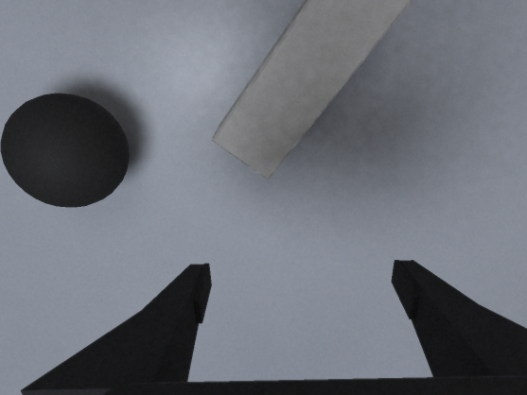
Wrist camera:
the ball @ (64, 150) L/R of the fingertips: left
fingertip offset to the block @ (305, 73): right: 6mm, up: 68mm, forward: 87mm
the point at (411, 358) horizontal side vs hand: right
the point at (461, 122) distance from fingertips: 176mm
